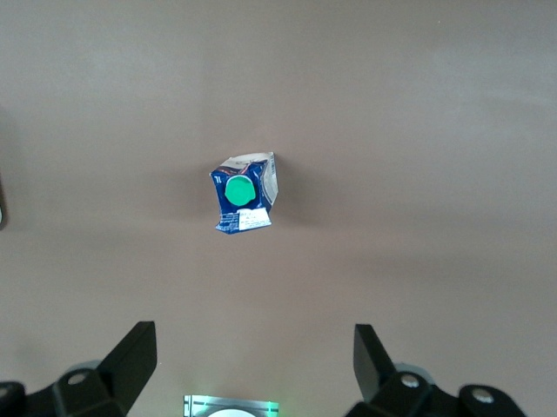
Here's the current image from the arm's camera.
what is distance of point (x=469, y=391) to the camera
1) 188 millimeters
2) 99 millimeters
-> 2
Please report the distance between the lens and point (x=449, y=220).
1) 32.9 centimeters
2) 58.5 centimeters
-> 2
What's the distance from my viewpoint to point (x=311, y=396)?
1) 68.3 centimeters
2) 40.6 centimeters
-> 1
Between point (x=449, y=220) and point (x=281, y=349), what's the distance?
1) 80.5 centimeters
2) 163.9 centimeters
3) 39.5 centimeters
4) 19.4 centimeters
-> 3
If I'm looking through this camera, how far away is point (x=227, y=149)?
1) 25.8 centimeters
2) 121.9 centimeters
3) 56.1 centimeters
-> 3
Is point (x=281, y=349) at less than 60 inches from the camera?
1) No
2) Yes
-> 2
